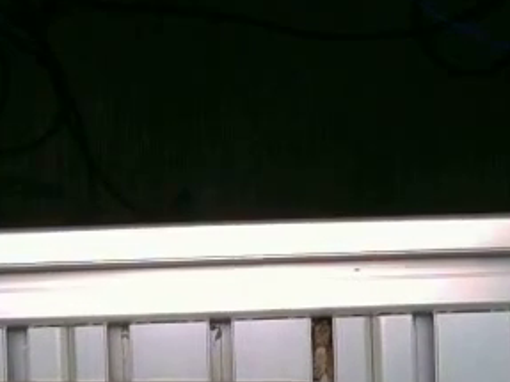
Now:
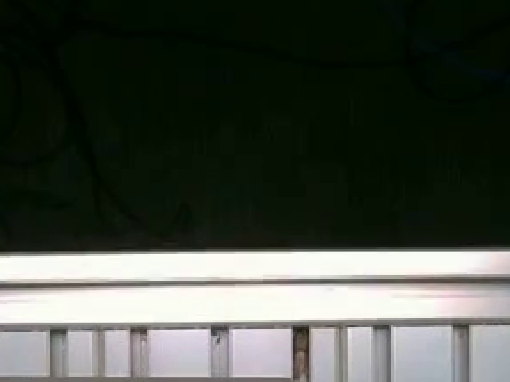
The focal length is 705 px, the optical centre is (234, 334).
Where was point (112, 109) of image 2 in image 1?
[104, 90]
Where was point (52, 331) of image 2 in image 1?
[10, 328]
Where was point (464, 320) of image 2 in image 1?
out of view
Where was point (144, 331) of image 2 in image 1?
[125, 326]
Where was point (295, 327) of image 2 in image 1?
[314, 317]
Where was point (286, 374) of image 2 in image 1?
[305, 377]
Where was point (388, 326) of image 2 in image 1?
[430, 312]
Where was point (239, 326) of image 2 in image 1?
[243, 317]
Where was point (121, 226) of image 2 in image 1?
[116, 215]
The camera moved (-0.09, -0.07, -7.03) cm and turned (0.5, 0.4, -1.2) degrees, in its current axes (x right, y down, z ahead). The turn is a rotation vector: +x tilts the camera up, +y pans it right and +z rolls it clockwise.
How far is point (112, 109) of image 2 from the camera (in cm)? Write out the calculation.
Same point in image 1: (104, 90)
Lens distortion: small
Corrected for the turn = (104, 90) rotated by (-0.5, -0.4, 1.2) degrees = (104, 94)
Shift in y = 94 - 109 = -15 px
Pixels from centre = 94 - 334 = -240 px
Depth = (focal length · move down - pixels from centre · move ahead) / shift = (705 · (-0.07) - (-240) · (-7.03)) / (-15) = (-49.35 - 1687.2) / (-15) = -1736.55 / (-15) = 115.8 cm
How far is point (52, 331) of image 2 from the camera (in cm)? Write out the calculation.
Same point in image 1: (10, 328)
Lens distortion: small
Corrected for the turn = (10, 328) rotated by (-0.5, -0.4, 1.2) degrees = (5, 329)
Shift in x = 5 - 52 = -47 px
Pixels from centre = 5 - 234 = -229 px
Depth = (focal length · move right - pixels from centre · move ahead) / shift = (705 · (-0.09) - (-229) · (-7.03)) / (-47) = (-63.45 - 1609.87) / (-47) = -1673.32 / (-47) = 35.6 cm
